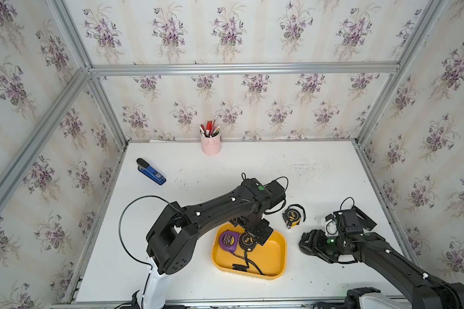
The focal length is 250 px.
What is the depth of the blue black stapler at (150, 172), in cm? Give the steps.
Real span ~ 16.4 cm
Edges: (136, 161), (165, 183)
Apparent span = sqrt((165 - 136)**2 + (183 - 161)**2) = 36 px
Distance from the camera = focal length * real span / apparent span = 250 * 16.4 / 36 = 113.9 cm
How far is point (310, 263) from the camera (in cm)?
85.5
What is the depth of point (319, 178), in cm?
109.4
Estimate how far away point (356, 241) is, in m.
0.63
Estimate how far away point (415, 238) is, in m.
0.93
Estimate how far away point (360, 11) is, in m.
0.84
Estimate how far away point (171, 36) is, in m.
0.90
